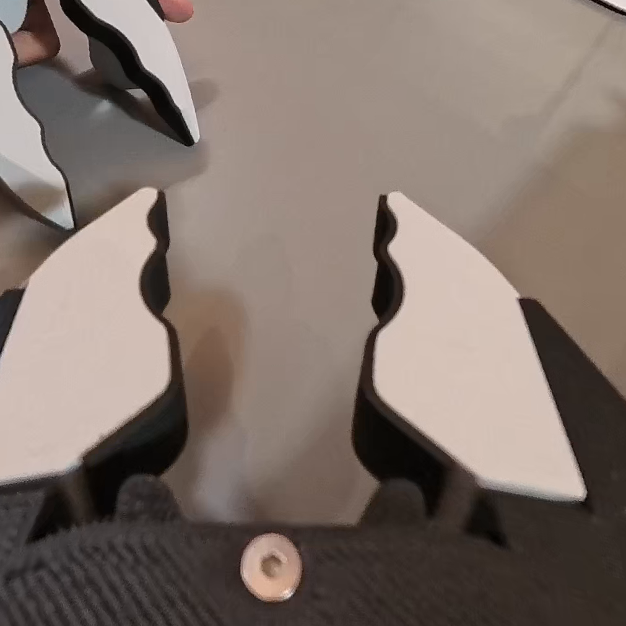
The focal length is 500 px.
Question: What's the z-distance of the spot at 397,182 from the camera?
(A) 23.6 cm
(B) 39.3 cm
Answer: A

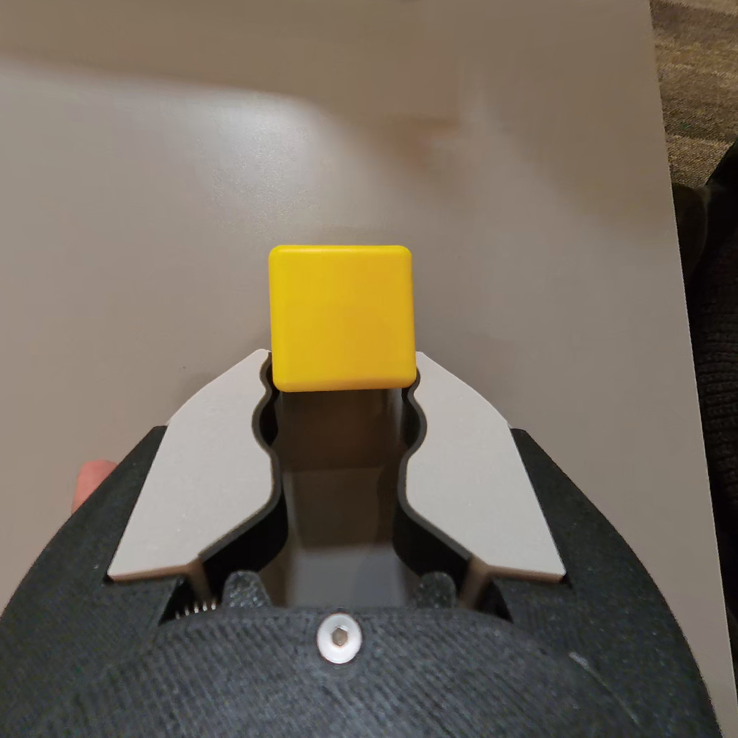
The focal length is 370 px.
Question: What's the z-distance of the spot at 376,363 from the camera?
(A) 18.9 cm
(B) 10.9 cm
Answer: B

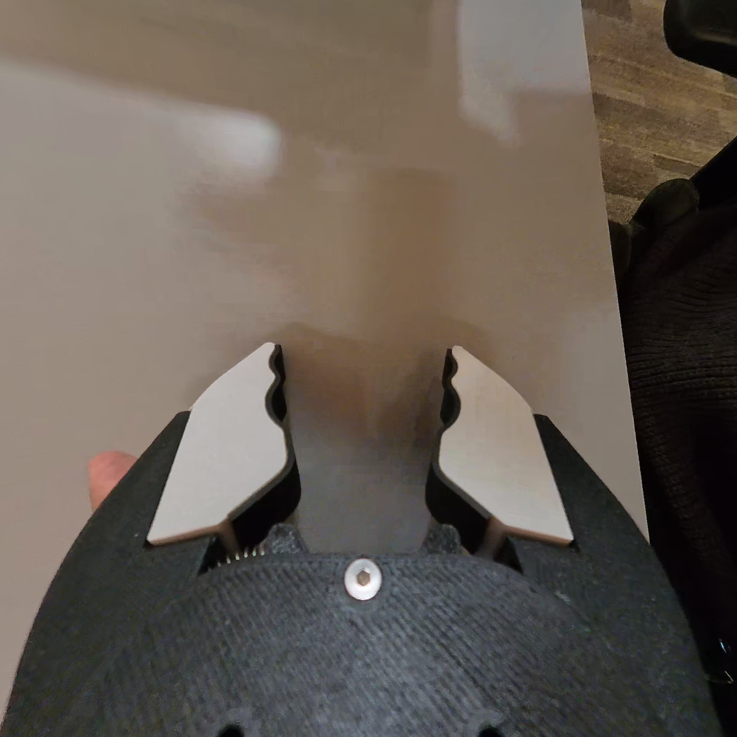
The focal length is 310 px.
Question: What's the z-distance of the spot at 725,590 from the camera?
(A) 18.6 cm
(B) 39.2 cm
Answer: A

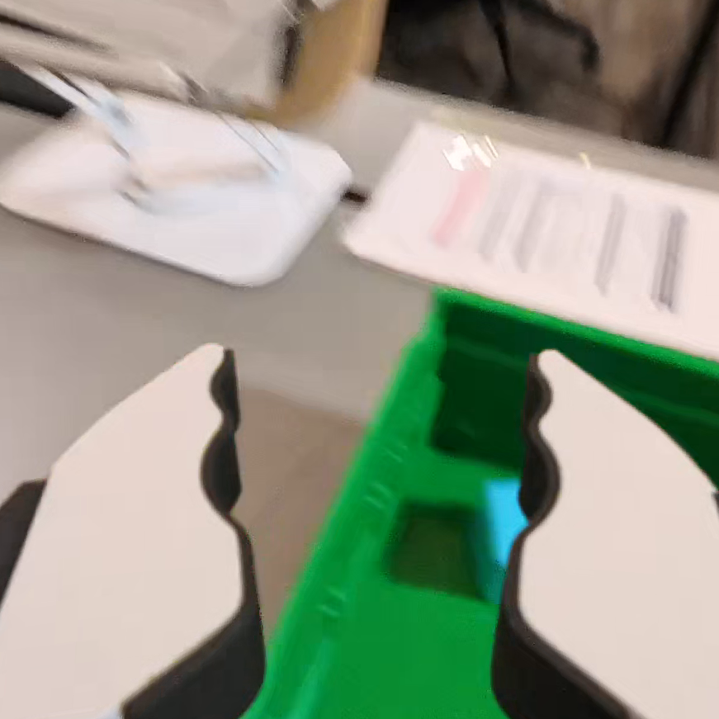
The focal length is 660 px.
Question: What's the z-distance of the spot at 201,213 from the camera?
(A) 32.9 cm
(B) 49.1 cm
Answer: B

